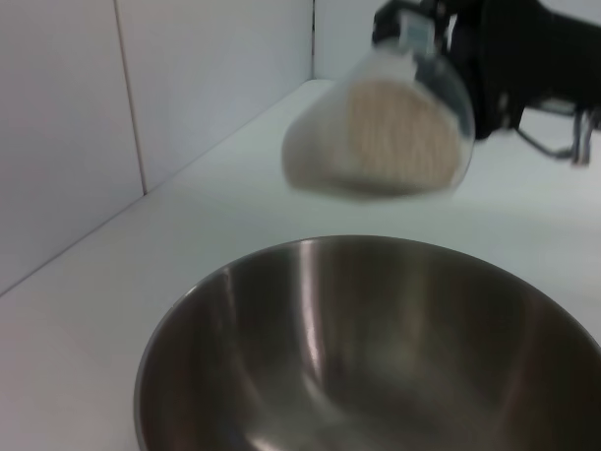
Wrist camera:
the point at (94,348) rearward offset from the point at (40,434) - 6.1 cm
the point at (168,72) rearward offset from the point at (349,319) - 19.8 cm
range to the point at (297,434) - 35.0 cm
